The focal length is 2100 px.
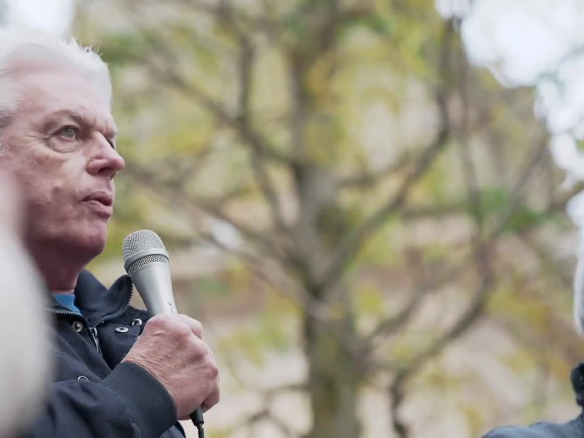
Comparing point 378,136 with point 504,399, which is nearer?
point 378,136

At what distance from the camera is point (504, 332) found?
68.8 ft

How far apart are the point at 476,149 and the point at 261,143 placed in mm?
1975

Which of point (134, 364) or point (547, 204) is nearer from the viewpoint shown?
point (134, 364)

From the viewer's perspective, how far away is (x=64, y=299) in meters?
4.76

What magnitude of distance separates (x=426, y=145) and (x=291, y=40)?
4.90 feet

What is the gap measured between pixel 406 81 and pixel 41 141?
9.46 m

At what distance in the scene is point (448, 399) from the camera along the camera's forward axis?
15.2m

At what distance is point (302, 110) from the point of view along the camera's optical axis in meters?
14.3

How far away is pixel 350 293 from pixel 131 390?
33.5 ft

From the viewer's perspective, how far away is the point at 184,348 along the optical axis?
13.4ft

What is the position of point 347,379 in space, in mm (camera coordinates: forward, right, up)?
(13403, 350, -1020)

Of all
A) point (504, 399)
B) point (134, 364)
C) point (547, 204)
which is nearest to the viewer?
point (134, 364)

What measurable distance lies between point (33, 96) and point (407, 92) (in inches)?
381

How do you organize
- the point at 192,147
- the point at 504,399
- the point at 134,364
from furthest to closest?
1. the point at 504,399
2. the point at 192,147
3. the point at 134,364

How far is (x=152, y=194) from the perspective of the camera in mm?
13569

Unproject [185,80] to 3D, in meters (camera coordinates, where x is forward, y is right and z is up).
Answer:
(13.89, -0.70, 0.91)

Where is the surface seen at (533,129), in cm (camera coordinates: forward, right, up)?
(1329, 152, 57)

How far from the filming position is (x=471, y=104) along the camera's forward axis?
1383 centimetres

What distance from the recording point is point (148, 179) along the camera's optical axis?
43.2ft

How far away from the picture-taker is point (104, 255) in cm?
1319

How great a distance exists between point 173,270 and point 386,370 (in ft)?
11.8

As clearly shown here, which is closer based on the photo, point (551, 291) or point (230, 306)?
point (551, 291)
